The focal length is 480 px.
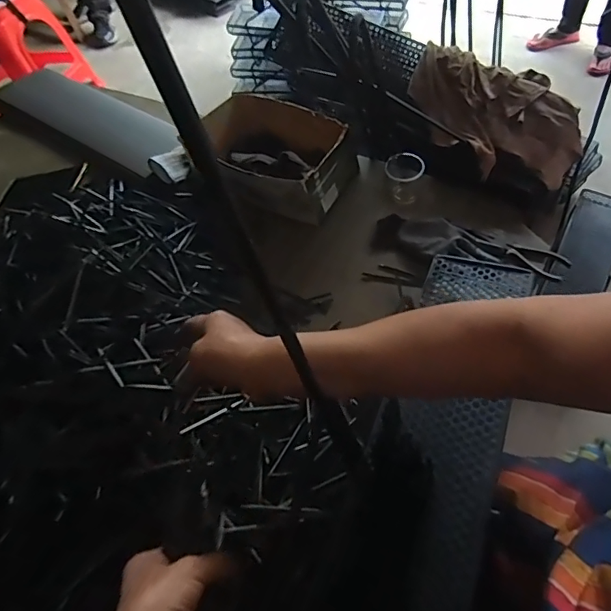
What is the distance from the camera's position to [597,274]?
128.4 cm

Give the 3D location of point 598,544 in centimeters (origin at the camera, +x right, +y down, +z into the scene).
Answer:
(28.9, 23.0, 46.8)

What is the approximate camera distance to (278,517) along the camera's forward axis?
1.880 feet

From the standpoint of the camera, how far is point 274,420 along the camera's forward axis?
636mm

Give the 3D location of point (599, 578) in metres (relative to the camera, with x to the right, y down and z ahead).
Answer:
(0.260, 0.235, 0.425)

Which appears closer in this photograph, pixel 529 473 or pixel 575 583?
pixel 575 583

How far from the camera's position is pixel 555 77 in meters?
1.844

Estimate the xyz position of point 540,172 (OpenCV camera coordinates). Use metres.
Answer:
(0.412, -0.231, 0.756)

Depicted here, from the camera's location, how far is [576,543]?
490 mm

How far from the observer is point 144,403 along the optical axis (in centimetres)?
62.5

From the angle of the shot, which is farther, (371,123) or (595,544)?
(371,123)

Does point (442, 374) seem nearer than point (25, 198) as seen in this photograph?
Yes

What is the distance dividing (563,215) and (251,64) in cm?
139.8

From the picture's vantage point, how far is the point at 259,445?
62.0 centimetres

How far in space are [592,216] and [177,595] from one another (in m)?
1.426

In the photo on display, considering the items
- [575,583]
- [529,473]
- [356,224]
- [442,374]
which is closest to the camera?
[442,374]

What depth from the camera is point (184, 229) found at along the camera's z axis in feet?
2.878

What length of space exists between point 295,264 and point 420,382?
45.5 centimetres

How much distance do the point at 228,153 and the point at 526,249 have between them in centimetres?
61.8

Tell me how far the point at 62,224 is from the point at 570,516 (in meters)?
0.829

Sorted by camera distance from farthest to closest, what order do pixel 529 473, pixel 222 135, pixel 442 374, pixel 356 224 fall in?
pixel 222 135
pixel 356 224
pixel 529 473
pixel 442 374

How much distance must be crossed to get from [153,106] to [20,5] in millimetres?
1259

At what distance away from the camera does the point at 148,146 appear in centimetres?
100.5
